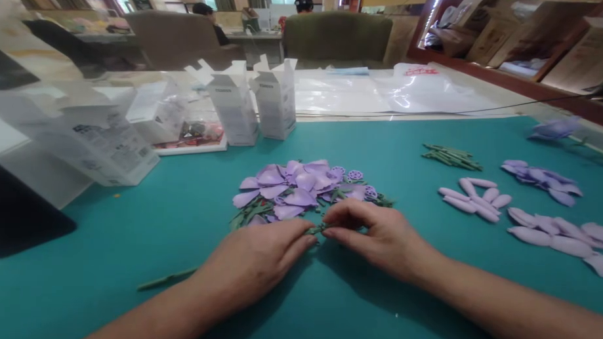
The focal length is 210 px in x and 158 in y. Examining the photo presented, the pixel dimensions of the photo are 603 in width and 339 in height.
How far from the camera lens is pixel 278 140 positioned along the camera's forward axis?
49.7cm

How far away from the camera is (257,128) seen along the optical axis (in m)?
0.512

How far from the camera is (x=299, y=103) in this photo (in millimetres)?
667

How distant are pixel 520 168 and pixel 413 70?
772 millimetres

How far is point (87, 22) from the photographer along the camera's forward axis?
3082 mm

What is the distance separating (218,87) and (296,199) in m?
0.287

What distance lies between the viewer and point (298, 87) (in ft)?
2.589

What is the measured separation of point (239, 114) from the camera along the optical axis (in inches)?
15.60

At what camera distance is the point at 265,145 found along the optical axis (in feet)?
1.603

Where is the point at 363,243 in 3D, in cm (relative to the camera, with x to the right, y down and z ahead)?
(6.3, 9.6, 22.1)

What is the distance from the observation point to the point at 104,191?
40.1 cm

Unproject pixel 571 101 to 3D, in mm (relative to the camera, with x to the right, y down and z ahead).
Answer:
(747, -249, 494)

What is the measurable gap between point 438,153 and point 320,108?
0.383 m

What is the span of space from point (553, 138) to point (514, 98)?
0.267m

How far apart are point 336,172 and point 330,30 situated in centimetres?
139.3

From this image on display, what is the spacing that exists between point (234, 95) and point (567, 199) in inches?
24.73

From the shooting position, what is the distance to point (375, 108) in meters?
0.641

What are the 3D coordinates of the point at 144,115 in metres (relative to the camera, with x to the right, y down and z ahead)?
(-0.317, -0.147, 0.416)
